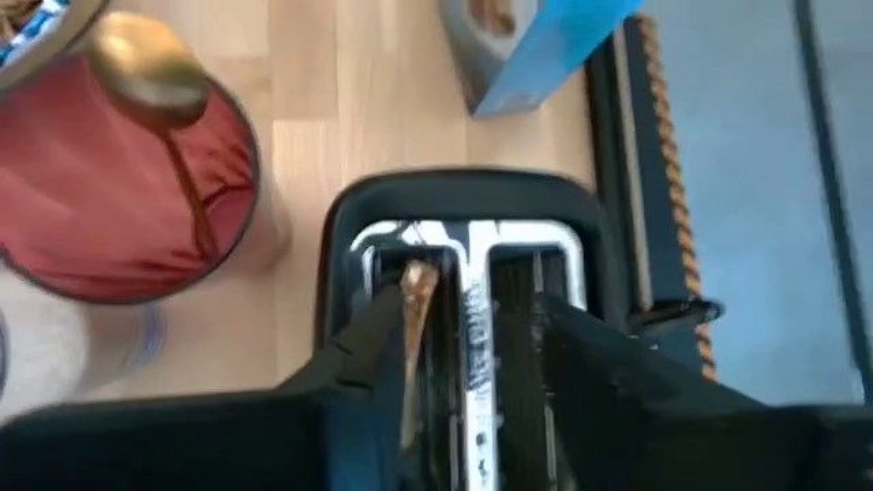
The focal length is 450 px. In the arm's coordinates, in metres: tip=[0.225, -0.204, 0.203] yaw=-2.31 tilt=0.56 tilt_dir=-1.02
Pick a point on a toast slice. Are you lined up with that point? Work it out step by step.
Toast slice: pixel (418, 289)
Where the gripper would land: (437, 319)
Offset right in the image ≈ -0.008 m
Offset up in the image ≈ 0.010 m
Image right, in the arm's axes = (cos(yaw), sin(yaw)) = (cos(-2.31), sin(-2.31)) = (-0.674, -0.739)
Image up, in the arm's axes = (-sin(yaw), cos(yaw)) = (0.739, -0.674)
Move = offset right × image right + offset up × image up = -0.008 × (-0.674, -0.739) + 0.010 × (0.739, -0.674) = (0.013, -0.001) m
Target = tip + move = (0.225, -0.204) + (0.013, -0.001) = (0.238, -0.205) m
Length of the move = √(0.013² + (-0.001)²) = 0.013 m
Lined up (within 0.02 m)? 0.013 < 0.02, so yes
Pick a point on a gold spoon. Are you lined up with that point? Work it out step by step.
Gold spoon: pixel (143, 68)
Where the gripper would land: (437, 319)
Offset right in the image ≈ -0.104 m
Offset up in the image ≈ 0.083 m
Image right, in the arm's axes = (cos(yaw), sin(yaw)) = (cos(-2.31), sin(-2.31)) = (-0.674, -0.739)
Image up, in the arm's axes = (-sin(yaw), cos(yaw)) = (0.739, -0.674)
Move = offset right × image right + offset up × image up = -0.104 × (-0.674, -0.739) + 0.083 × (0.739, -0.674) = (0.131, 0.021) m
Target = tip + move = (0.225, -0.204) + (0.131, 0.021) = (0.356, -0.183) m
Length of the move = √(0.131² + 0.021²) = 0.133 m
Lined up (within 0.02 m)? 0.133 ≥ 0.02, so no
